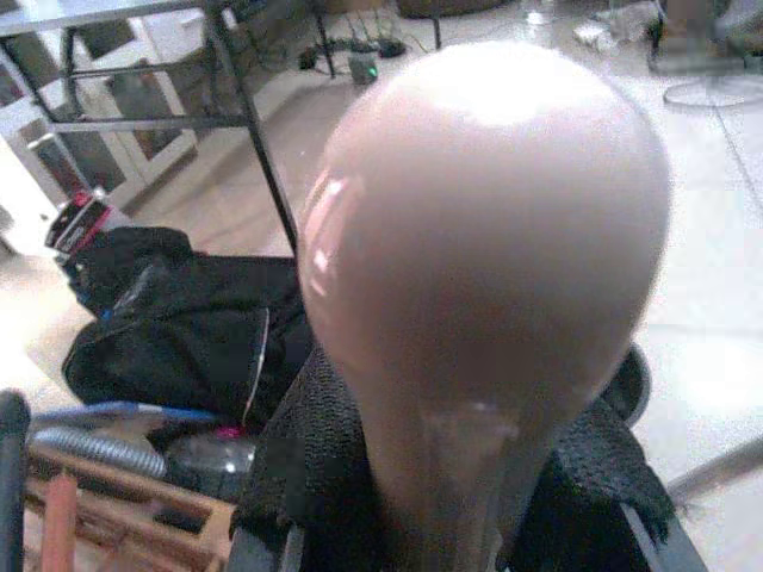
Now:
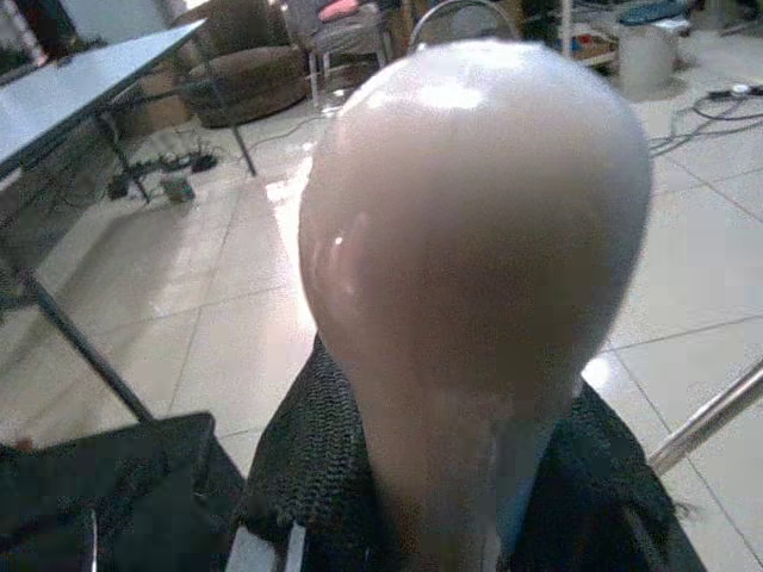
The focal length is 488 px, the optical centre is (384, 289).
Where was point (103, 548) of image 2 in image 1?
[271, 340]
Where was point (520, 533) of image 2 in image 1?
on the gripper
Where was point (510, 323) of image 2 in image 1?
on the gripper
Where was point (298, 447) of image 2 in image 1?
on the gripper
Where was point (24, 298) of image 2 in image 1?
[238, 119]
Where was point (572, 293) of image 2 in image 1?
on the gripper
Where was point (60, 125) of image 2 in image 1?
out of view
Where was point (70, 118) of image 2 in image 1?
out of view
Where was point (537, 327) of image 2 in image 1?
on the gripper
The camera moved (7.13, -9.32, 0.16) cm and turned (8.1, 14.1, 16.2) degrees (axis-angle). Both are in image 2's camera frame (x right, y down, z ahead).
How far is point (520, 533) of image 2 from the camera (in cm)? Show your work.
Match in image 1: it moves with the camera, so can't triangulate
Depth by eye ≈ 6.5 cm
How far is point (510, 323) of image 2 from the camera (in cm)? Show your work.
Match in image 1: it moves with the camera, so can't triangulate
Depth by eye ≈ 5.2 cm
